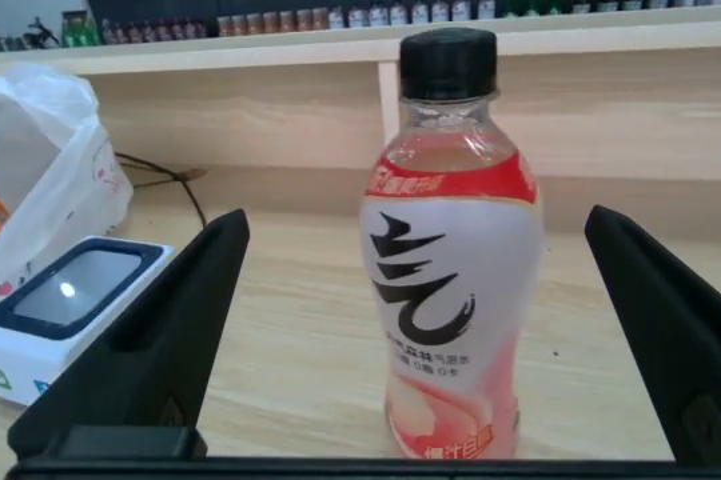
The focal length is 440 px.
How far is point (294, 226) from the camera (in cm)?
47.5
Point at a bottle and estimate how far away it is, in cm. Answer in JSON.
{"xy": [450, 242], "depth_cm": 13.0}
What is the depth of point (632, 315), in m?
0.099
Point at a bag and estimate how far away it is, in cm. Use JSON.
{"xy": [38, 151], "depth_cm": 56.4}
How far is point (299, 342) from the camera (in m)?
0.326
